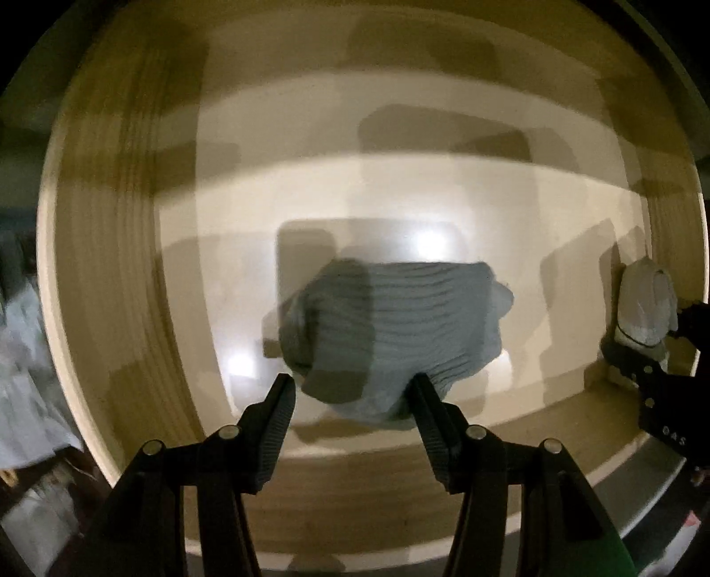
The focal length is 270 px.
Operator: I'd like to know how much farther the point at (435, 490) is than the point at (476, 477) from where the camera is.
Robot: 2.6 inches
Operator: Which sits in front relative to the camera, the point at (221, 456) or the point at (180, 333)?
Robot: the point at (221, 456)
Operator: In this photo, does the point at (526, 388) lie less than 6.2 inches from the point the shot was taken from?
Robot: yep
Operator: Camera distance of the point at (226, 269)?
Robot: 3.8 inches
Operator: How much distance separates the camera from the point at (493, 206)?
Robot: 3.8 inches
